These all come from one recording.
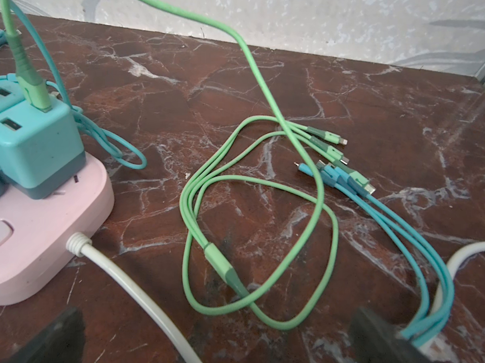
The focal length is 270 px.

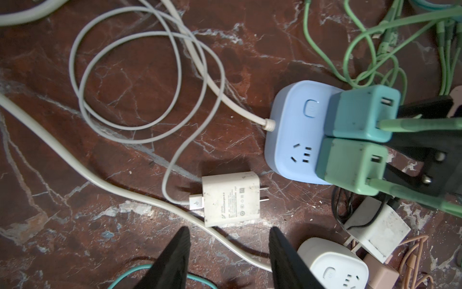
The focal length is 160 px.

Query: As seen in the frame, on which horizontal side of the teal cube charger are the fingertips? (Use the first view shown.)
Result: right
